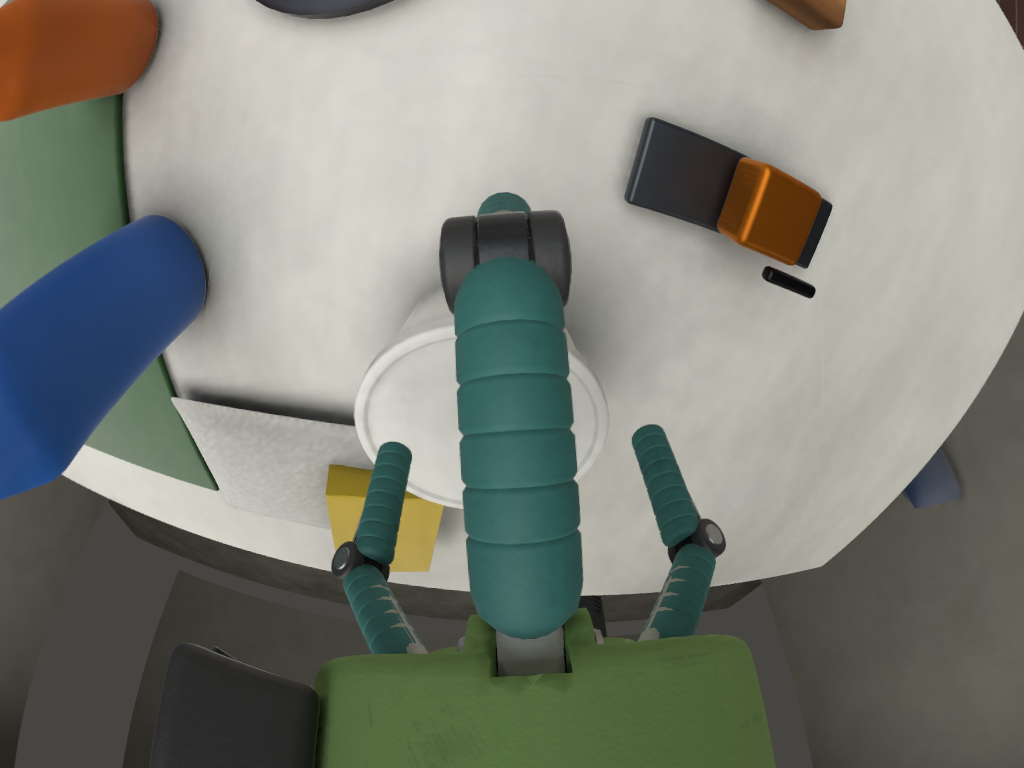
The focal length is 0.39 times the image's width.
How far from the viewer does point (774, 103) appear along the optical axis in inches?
5.85

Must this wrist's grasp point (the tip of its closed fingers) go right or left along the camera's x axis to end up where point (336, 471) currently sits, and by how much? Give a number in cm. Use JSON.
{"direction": "left", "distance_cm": 13.5}

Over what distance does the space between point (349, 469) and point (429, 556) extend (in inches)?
4.74

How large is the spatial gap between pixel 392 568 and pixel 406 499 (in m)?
0.12

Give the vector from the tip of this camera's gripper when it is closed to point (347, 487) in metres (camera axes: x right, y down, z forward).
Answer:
(-0.122, 0.075, 0.133)

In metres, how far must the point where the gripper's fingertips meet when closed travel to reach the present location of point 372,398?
0.08

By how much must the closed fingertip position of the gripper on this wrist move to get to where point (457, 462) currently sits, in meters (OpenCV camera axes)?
(-0.030, 0.040, 0.067)

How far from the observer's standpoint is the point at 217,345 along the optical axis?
0.24 m

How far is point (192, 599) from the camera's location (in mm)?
2568

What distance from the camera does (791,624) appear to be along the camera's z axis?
1860 mm

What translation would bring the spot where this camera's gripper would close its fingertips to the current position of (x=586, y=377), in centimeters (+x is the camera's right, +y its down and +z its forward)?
(3.0, -0.3, 3.3)

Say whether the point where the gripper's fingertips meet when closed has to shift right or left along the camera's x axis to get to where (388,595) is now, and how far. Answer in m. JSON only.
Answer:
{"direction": "left", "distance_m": 0.038}

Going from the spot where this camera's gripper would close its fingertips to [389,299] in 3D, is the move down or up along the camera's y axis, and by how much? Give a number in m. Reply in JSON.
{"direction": "up", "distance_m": 0.052}

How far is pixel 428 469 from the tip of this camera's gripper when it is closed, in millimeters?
96

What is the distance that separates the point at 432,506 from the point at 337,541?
0.10 metres

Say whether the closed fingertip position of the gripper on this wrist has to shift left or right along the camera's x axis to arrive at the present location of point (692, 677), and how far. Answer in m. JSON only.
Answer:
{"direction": "right", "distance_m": 0.019}

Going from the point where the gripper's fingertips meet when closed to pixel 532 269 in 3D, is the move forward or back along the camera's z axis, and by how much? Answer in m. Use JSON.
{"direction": "back", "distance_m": 0.088}

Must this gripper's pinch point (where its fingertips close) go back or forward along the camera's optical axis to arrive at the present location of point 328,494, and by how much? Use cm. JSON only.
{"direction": "forward", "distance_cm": 12.3}

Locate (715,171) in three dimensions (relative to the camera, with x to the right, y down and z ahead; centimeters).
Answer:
(10.9, -11.4, 17.1)

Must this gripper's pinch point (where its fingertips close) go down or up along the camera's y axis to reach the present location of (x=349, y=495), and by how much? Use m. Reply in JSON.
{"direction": "down", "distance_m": 0.080}
